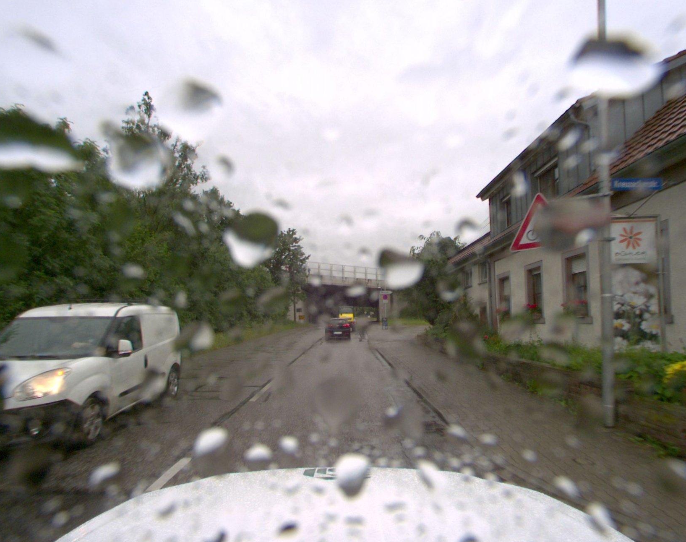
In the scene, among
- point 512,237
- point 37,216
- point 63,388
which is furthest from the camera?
point 37,216

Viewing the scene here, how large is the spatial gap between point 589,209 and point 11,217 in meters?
12.5

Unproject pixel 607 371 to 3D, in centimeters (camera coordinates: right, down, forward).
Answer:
(393, 149, 609)

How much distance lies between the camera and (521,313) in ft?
44.4

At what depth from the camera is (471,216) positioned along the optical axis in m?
6.01

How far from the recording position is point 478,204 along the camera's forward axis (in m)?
5.96

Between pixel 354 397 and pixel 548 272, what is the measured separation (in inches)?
293

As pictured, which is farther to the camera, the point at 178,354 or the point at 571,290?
the point at 571,290

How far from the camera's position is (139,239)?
1825 centimetres

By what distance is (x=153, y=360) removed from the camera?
6510mm

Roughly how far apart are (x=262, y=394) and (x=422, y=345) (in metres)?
11.3

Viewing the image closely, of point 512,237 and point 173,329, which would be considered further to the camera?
point 173,329

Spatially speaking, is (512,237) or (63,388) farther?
(512,237)

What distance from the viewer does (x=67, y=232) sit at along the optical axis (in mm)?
10288

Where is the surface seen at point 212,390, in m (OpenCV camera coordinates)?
(-2.69, 2.41, 8.01)

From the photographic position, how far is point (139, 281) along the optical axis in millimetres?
15717

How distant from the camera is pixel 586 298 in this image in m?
10.00

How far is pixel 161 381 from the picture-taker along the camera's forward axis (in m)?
6.89

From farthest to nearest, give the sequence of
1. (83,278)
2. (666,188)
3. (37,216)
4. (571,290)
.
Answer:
(83,278) → (571,290) → (37,216) → (666,188)

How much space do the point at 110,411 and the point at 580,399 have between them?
6551 mm

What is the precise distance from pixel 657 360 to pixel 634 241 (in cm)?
232

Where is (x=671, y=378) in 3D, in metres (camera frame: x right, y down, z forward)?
(4.23, 1.39, 5.29)

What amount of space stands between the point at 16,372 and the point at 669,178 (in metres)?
8.84
